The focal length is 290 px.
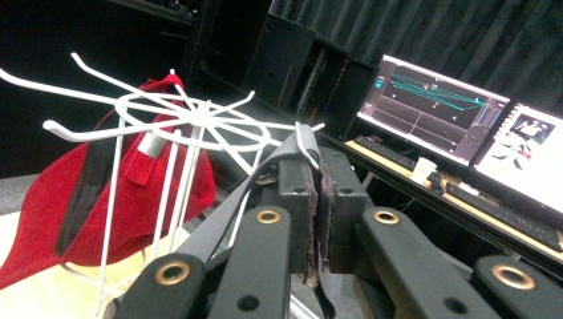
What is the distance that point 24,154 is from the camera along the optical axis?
1220 millimetres

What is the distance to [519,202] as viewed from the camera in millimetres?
1329

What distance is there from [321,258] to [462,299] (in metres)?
0.042

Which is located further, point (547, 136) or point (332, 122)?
point (332, 122)

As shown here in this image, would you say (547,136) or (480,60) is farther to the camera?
(480,60)

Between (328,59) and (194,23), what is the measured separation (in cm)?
90.9

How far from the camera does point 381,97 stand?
1512 millimetres

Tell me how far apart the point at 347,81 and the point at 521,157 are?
101.5 cm

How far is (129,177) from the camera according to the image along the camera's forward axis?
238 mm

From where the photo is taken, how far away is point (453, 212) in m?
0.959

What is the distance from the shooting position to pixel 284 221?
0.070m

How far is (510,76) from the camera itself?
61.52 inches

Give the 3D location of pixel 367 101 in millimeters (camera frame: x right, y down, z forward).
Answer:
(462, -308, 1546)

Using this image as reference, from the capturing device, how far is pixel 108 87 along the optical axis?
51.47 inches

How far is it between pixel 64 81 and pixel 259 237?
1.442 meters

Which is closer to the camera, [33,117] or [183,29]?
[33,117]

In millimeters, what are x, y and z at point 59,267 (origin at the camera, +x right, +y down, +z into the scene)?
(-371, 182, 479)

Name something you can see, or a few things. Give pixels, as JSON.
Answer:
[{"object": "rack hook", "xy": [318, 128]}]
